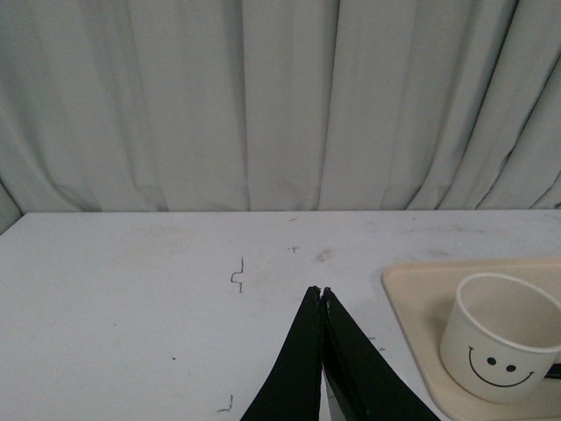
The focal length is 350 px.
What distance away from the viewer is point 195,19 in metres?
0.430

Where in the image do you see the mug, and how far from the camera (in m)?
(498, 346), 0.283 m

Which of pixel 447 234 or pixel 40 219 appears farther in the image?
pixel 40 219

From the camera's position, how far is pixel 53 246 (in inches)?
20.93

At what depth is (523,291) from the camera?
33.7cm

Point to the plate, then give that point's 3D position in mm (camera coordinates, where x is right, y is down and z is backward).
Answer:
(416, 303), at (170, 108, -433)

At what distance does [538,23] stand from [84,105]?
60.0 cm

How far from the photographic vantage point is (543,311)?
32.2 cm

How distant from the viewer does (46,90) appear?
482 mm

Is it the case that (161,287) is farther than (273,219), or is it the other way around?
(273,219)

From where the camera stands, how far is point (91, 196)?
59.7cm

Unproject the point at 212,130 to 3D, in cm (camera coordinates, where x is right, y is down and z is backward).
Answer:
(-10.0, -12.6, -51.6)

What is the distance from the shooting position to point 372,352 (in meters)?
0.073

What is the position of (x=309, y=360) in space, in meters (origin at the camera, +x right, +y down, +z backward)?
(0.006, 0.029, -0.071)

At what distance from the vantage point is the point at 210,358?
0.368 m

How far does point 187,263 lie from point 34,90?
0.321 m

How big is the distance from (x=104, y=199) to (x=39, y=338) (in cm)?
26.2

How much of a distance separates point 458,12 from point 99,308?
582 mm
